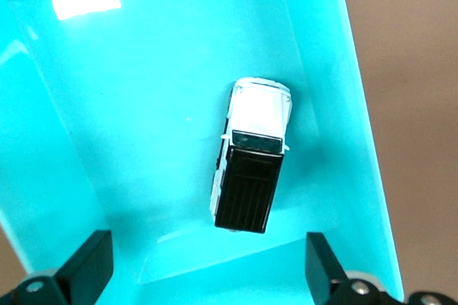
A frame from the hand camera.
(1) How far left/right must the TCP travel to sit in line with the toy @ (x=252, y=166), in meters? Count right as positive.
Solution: +0.026
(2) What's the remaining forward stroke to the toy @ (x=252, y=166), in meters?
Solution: 0.098
